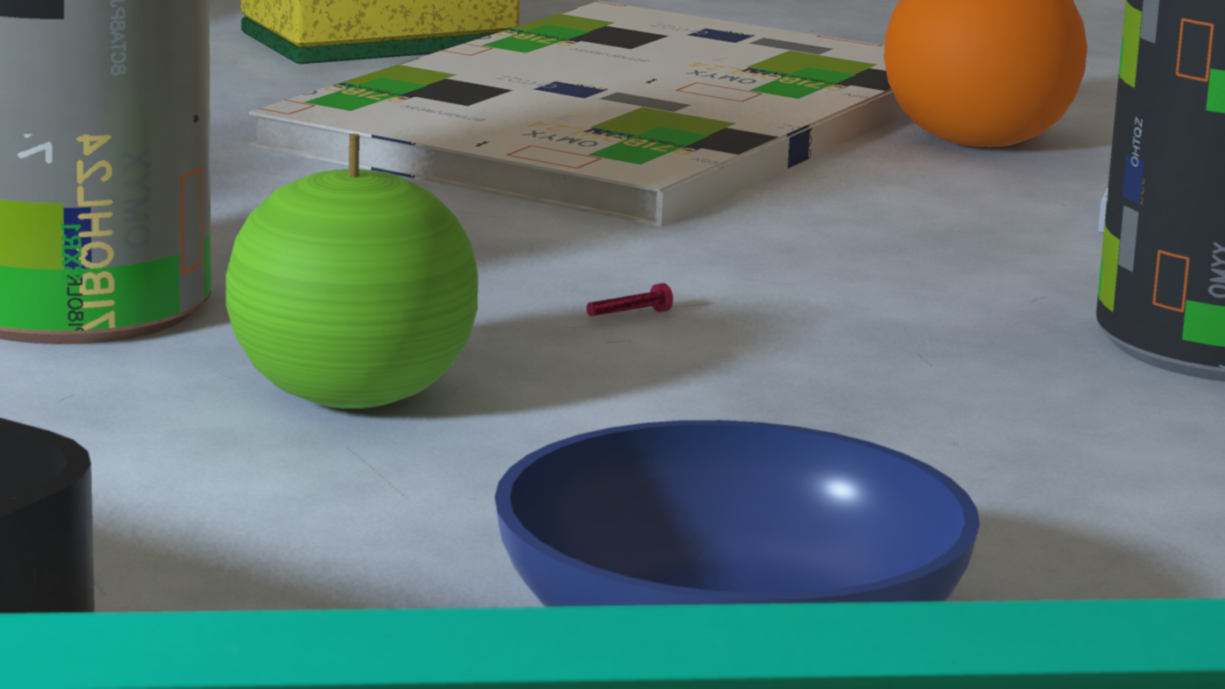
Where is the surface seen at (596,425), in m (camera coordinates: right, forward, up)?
(-0.004, 0.703, -0.019)

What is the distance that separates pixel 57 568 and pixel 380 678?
205 mm

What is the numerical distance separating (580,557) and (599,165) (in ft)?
0.992

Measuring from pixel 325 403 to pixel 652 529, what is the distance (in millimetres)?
115

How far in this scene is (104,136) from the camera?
0.727 meters

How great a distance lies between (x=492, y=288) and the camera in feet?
2.638

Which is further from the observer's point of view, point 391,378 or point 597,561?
point 391,378

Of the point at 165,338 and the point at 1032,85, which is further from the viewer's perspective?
the point at 1032,85

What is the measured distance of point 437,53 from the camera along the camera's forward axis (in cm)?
102.2

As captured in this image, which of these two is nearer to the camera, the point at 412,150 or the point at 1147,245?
the point at 1147,245

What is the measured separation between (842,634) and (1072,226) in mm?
567

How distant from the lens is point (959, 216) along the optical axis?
891 mm

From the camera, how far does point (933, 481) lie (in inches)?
23.53

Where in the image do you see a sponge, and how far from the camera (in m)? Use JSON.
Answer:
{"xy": [372, 26], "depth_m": 1.057}

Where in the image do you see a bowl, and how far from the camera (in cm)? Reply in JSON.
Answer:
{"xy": [731, 518], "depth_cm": 62.0}

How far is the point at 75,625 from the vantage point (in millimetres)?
327

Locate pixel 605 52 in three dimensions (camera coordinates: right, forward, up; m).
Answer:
(-0.002, 1.035, 0.103)

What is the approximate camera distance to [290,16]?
41.21 inches

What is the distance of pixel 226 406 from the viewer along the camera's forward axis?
706 mm
